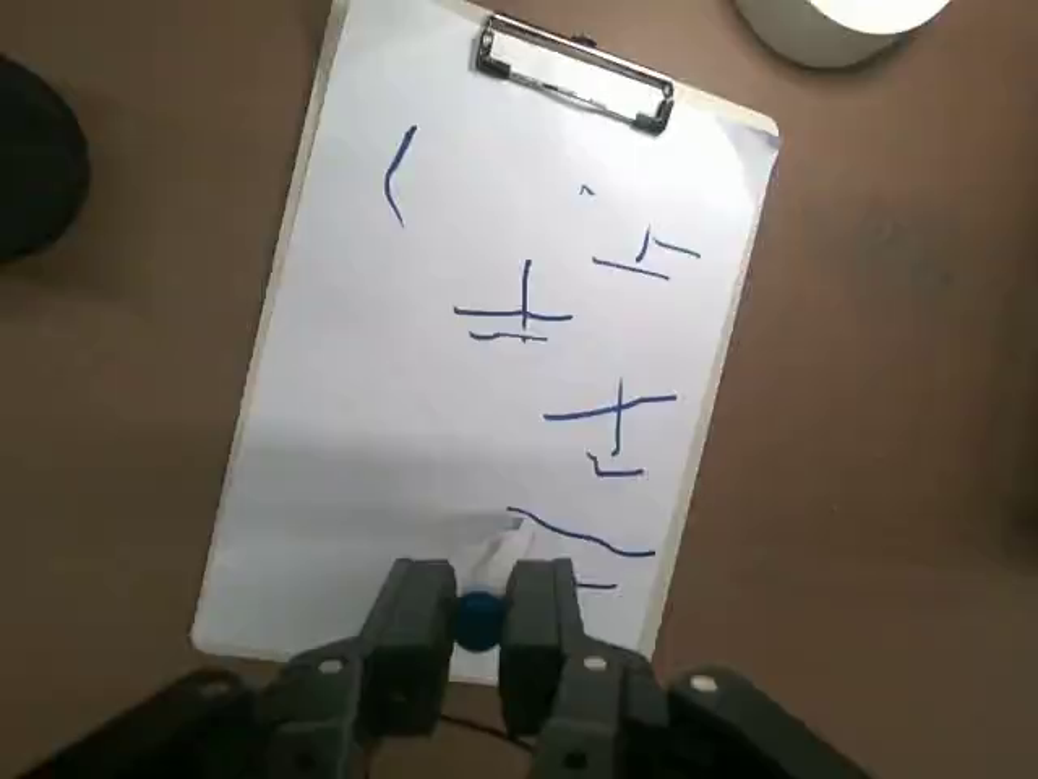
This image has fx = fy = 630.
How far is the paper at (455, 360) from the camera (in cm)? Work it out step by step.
Physical size ~ 21.7 cm
Edges: (266, 313), (705, 422)
Apparent size = sqrt((705 - 266)**2 + (422 - 313)**2) = 452 px
Depth = focal length * physical size / apparent size = 630 * 21.7 / 452 = 30.2 cm
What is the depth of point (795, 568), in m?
0.34
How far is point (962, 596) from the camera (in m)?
0.37
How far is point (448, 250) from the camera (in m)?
0.28
